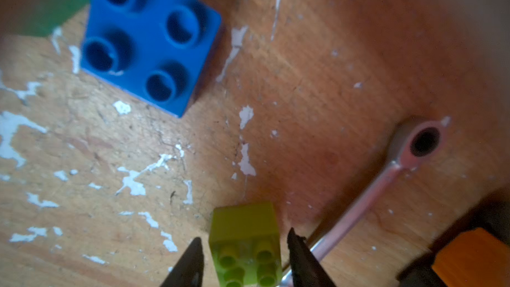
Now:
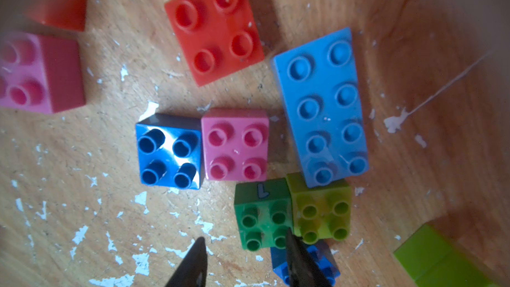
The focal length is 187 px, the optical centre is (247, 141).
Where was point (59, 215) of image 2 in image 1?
out of view
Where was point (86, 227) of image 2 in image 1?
out of view
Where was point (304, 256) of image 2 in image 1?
on the gripper
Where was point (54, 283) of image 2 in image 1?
out of view
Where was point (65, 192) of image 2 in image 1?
out of view
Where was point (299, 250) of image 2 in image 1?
on the gripper
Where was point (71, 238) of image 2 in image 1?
out of view
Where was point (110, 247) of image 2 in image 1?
out of view
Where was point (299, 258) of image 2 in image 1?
on the gripper
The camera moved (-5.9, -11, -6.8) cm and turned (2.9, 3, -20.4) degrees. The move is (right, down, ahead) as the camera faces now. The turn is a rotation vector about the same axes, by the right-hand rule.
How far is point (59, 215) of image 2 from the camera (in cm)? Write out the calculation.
Match in image 1: out of view, so can't triangulate
Depth by eye ≈ 13.1 cm
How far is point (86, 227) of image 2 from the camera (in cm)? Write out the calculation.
Match in image 1: out of view, so can't triangulate
Depth by eye ≈ 13.4 cm
